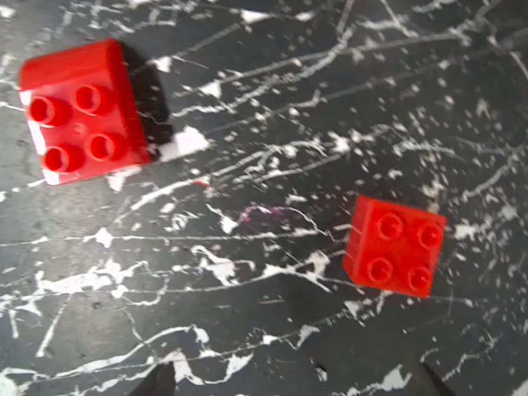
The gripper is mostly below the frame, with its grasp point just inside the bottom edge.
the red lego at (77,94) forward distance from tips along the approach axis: 0.056 meters
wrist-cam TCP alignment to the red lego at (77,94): left 0.075 meters; up 0.062 meters
